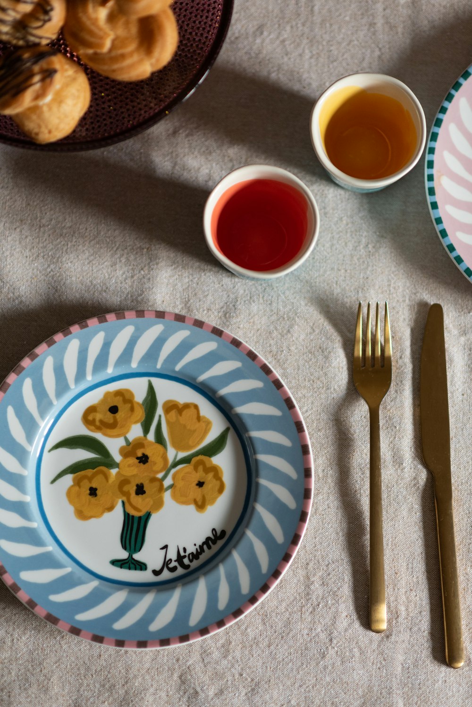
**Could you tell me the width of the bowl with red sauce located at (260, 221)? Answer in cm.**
7.0 centimetres

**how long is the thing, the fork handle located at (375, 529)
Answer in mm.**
135 millimetres

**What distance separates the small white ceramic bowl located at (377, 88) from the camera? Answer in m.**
0.462 metres

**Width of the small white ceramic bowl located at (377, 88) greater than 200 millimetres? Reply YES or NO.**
NO

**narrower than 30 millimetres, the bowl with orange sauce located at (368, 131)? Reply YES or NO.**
NO

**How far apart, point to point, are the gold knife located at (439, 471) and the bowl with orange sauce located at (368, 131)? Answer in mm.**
216 millimetres

